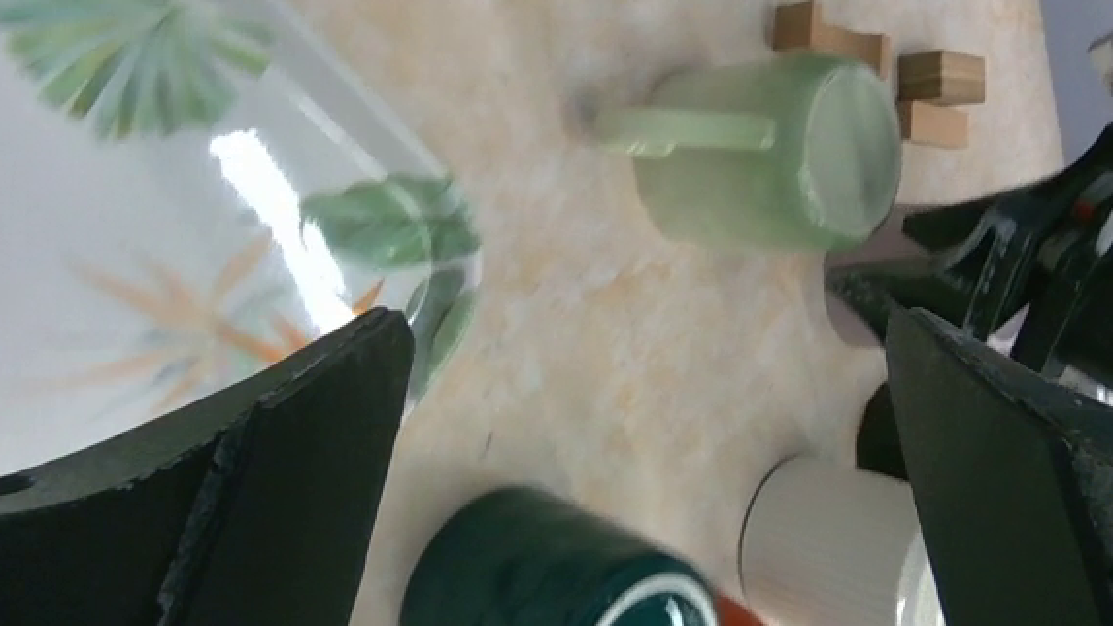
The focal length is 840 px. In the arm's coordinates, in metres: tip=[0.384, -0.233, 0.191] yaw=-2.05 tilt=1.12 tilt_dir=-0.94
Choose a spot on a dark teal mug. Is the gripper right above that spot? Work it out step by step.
Dark teal mug: pixel (548, 605)
Spot straight below the gripper: (298, 305)
Gap right in the picture: about 0.061 m
Gap up in the picture: about -0.095 m
Picture right, in the arm's axes = (cos(yaw), sin(yaw)) = (cos(-2.05), sin(-2.05)) = (-0.461, -0.887)
Picture up, in the arm's axes = (-sin(yaw), cos(yaw)) = (0.887, -0.461)
Move = gap right * picture right + gap up * picture up = 0.061 * (-0.461, -0.887) + (-0.095) * (0.887, -0.461) = (-0.112, -0.010) m
Target = tip + move = (0.384, -0.233) + (-0.112, -0.010) = (0.272, -0.243) m
Length of the move = sqrt((-0.112)^2 + (-0.010)^2) = 0.112 m
Lined up (within 0.02 m)? 0.112 >= 0.02, so no
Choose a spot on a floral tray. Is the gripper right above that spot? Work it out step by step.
Floral tray: pixel (131, 193)
Spot straight below the gripper: (298, 305)
Gap right in the picture: about -0.050 m
Gap up in the picture: about 0.033 m
Picture right, in the arm's axes = (cos(yaw), sin(yaw)) = (cos(-2.05), sin(-2.05)) = (-0.461, -0.887)
Picture up, in the arm's axes = (-sin(yaw), cos(yaw)) = (0.887, -0.461)
Move = gap right * picture right + gap up * picture up = -0.050 * (-0.461, -0.887) + 0.033 * (0.887, -0.461) = (0.052, 0.029) m
Target = tip + move = (0.384, -0.233) + (0.052, 0.029) = (0.436, -0.204) m
Length of the move = sqrt(0.052^2 + 0.029^2) = 0.060 m
Lined up (within 0.02 m)? 0.060 >= 0.02, so no
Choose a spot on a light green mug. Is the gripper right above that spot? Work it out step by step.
Light green mug: pixel (760, 142)
Spot straight below the gripper: (298, 305)
Gap right in the picture: about 0.152 m
Gap up in the picture: about 0.062 m
Picture right, in the arm's axes = (cos(yaw), sin(yaw)) = (cos(-2.05), sin(-2.05)) = (-0.461, -0.887)
Picture up, in the arm's axes = (-sin(yaw), cos(yaw)) = (0.887, -0.461)
Move = gap right * picture right + gap up * picture up = 0.152 * (-0.461, -0.887) + 0.062 * (0.887, -0.461) = (-0.015, -0.163) m
Target = tip + move = (0.384, -0.233) + (-0.015, -0.163) = (0.369, -0.396) m
Length of the move = sqrt((-0.015)^2 + (-0.163)^2) = 0.164 m
Lined up (within 0.02 m)? 0.164 >= 0.02, so no
